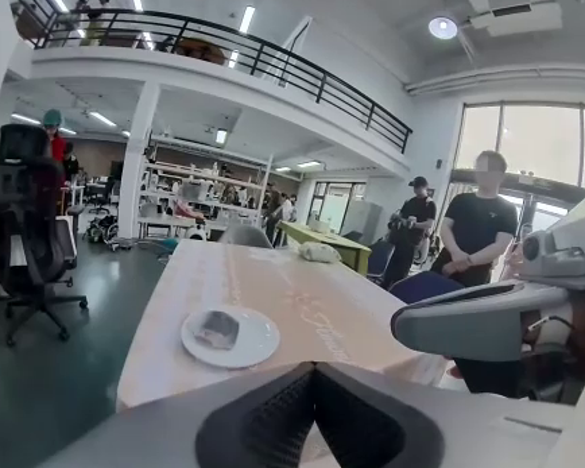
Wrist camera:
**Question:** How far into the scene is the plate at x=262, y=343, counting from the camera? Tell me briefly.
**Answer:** Close to 28 centimetres.

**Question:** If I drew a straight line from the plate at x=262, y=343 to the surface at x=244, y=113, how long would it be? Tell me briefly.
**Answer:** Approximately 406 centimetres.

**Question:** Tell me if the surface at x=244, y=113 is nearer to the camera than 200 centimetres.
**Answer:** No.

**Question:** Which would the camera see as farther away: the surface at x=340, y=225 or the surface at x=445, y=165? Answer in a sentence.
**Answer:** The farther one is the surface at x=340, y=225.

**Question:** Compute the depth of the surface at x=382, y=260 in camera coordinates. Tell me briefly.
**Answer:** Around 229 centimetres.

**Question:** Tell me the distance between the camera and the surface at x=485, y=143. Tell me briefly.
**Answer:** 314 centimetres from the camera.

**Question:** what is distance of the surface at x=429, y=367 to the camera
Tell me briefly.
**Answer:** Close to 35 centimetres.

